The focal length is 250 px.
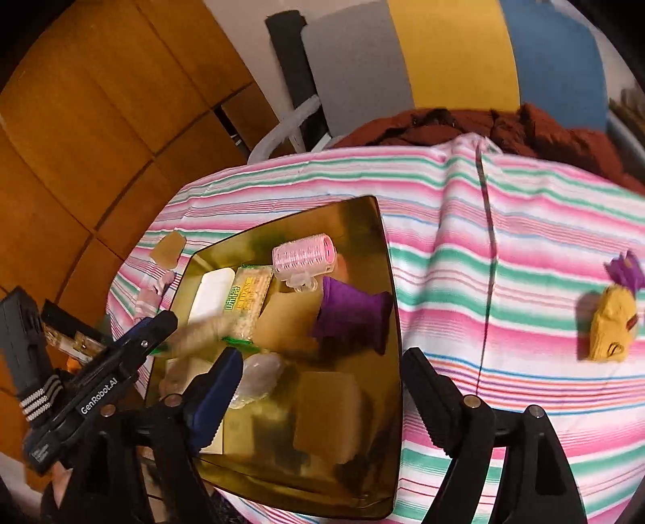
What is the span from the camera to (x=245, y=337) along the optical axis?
0.26 meters

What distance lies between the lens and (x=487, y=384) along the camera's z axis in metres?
0.15

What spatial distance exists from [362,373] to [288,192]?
330 millimetres

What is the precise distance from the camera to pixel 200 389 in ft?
0.27

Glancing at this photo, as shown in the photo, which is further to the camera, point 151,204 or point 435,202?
point 151,204

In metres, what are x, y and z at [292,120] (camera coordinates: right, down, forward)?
(-0.101, -0.581, 0.748)

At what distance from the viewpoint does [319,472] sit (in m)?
0.17

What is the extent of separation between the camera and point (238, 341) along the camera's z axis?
0.26m

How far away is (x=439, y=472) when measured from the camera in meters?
0.13

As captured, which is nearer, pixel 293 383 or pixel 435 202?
pixel 293 383

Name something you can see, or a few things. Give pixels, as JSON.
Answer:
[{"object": "gold tin", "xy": [393, 323]}]

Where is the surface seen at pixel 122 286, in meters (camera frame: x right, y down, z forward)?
(-0.595, 0.013, 0.568)

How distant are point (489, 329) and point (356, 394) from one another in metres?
0.13

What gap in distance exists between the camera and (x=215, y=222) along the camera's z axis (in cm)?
47.7

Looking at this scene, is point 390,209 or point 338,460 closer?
point 338,460

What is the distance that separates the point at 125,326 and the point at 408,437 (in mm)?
591

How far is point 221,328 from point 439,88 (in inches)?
35.78

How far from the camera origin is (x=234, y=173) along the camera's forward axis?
1.943 ft
